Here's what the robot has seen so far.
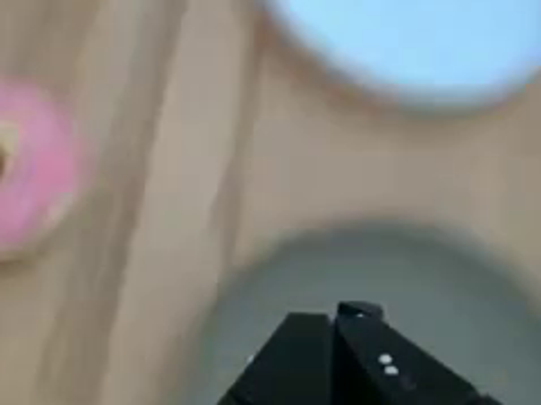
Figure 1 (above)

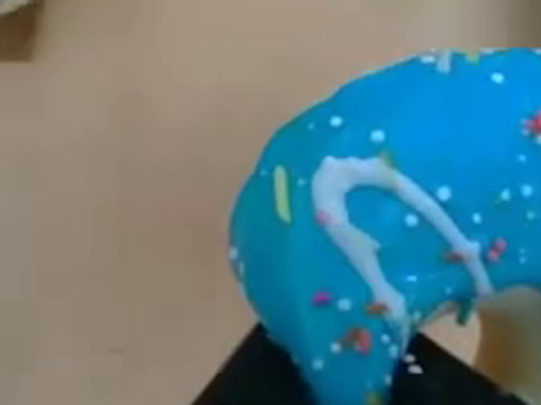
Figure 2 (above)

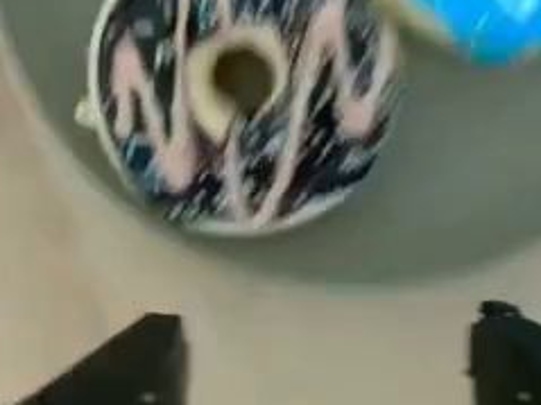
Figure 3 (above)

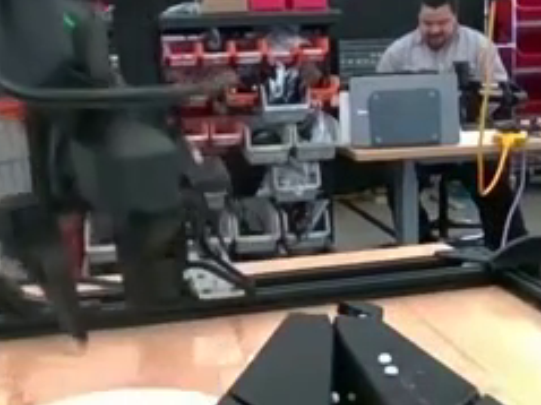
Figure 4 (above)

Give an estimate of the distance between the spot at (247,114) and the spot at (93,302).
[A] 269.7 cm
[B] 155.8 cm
B
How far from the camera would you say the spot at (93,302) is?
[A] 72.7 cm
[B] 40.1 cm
A
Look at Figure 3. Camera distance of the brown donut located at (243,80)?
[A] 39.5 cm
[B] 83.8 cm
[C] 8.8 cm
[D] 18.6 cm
D
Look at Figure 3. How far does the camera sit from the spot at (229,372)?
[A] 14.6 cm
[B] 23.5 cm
B
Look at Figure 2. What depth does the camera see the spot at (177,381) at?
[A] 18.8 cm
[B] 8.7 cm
A
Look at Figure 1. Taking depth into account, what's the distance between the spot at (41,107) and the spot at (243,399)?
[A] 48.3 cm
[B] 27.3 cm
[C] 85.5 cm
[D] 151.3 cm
B
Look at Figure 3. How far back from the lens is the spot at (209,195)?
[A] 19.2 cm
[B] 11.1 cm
A
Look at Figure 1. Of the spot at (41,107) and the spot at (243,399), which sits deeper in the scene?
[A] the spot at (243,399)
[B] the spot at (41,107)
B
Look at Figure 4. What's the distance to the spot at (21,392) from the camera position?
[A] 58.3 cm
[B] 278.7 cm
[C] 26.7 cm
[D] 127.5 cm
A
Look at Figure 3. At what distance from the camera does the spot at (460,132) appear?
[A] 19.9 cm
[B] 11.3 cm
A
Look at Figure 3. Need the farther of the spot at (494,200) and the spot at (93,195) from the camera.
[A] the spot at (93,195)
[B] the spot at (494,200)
A
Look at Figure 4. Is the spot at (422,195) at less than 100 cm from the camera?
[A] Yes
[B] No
B
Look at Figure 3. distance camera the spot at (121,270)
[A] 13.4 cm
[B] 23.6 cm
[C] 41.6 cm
B
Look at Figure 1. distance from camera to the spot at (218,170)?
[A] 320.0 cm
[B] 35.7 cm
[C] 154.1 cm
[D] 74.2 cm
B
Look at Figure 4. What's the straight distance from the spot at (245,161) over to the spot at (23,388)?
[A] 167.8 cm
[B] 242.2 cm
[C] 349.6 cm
A
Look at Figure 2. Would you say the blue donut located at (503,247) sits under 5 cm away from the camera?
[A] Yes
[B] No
B
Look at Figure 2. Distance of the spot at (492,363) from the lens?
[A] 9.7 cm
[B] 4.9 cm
A
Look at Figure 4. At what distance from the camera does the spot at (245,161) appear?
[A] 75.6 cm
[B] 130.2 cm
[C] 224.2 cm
C
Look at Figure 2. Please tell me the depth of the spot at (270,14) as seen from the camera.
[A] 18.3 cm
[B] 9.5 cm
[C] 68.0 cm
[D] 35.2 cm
A
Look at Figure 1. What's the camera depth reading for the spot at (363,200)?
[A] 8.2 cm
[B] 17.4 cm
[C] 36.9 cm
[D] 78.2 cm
C
